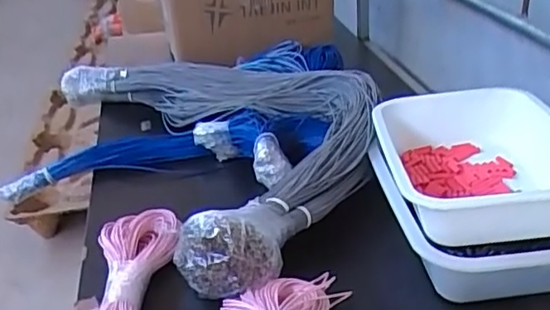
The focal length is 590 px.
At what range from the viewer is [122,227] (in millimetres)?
726

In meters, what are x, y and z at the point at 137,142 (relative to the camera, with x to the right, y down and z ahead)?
(-0.219, -0.020, 0.959)

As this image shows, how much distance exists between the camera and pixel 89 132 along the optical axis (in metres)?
2.226

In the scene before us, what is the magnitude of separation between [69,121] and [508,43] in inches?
66.46

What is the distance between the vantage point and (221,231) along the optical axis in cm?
61.1

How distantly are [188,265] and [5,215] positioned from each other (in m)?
1.357

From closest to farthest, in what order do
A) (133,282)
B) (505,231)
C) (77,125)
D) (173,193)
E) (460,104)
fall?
1. (505,231)
2. (133,282)
3. (460,104)
4. (173,193)
5. (77,125)

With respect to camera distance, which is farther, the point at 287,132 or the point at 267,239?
the point at 287,132

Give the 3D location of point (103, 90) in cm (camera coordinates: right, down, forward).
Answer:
(-32.0, -12.0, 112.9)

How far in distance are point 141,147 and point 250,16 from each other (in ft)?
1.530

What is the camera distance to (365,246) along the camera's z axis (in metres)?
0.683

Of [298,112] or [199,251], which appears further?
[298,112]

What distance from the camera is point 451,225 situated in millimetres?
570

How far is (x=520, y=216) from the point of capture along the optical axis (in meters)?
0.562

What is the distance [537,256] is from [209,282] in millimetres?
338

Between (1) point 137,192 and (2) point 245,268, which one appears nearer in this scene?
(2) point 245,268

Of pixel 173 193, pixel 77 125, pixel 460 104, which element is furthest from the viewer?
pixel 77 125

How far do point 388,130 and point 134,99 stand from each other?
1.737 ft

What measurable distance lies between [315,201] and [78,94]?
60.1cm

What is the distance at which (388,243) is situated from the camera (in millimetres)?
672

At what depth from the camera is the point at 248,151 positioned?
0.904 meters

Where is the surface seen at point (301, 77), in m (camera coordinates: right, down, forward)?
(0.046, -0.130, 0.994)

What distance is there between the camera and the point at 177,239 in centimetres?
68.7
